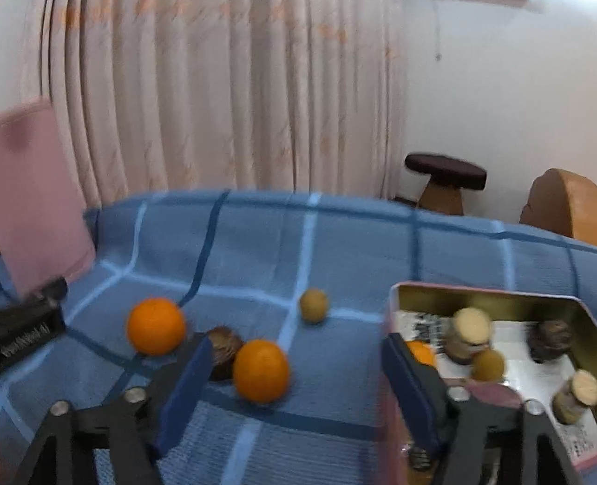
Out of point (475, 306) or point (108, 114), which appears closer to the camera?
point (475, 306)

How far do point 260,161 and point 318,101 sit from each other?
1.625ft

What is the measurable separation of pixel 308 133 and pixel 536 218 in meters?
1.406

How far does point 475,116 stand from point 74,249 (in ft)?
8.330

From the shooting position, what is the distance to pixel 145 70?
2.416 ft

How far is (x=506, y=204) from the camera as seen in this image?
1.922 metres

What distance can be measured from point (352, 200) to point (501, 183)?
2.328 metres

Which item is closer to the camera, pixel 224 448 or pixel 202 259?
pixel 224 448

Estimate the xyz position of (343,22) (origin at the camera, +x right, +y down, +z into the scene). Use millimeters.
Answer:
(277, -1361, 1345)

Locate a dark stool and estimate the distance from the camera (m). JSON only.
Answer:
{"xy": [444, 178], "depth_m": 1.715}

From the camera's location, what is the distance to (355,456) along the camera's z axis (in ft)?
0.407

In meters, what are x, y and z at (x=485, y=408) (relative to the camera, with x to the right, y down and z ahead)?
(0.056, 0.047, 0.059)

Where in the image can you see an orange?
(422,353)

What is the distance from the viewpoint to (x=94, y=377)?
15.7 cm

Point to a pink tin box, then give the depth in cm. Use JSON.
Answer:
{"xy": [489, 292], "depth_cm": 18.3}

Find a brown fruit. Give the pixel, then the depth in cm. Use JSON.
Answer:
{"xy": [223, 353], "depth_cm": 17.1}

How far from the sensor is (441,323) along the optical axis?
7.98 inches

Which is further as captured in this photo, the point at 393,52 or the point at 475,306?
the point at 393,52

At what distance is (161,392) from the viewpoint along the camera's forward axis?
0.224ft

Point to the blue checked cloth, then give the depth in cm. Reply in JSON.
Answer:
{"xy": [303, 457], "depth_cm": 12.4}

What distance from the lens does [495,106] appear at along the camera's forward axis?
1.666 m

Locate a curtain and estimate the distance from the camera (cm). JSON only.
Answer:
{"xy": [210, 84], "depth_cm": 97.9}

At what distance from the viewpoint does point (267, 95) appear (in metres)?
1.174
